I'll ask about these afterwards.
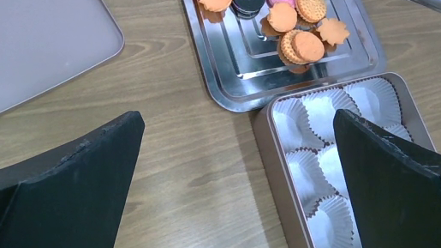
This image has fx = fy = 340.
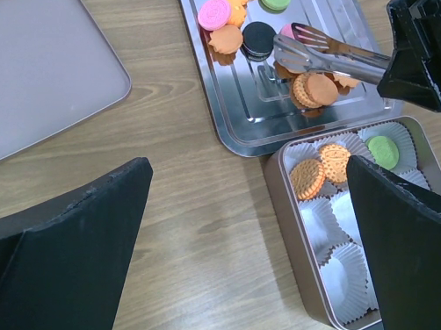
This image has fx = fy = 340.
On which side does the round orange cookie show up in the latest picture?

right

